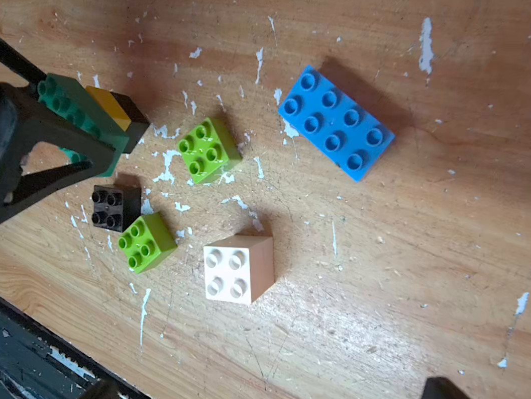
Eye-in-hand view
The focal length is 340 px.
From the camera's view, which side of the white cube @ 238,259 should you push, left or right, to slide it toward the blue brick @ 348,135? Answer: left
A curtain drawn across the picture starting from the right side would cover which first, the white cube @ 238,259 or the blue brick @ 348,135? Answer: the blue brick
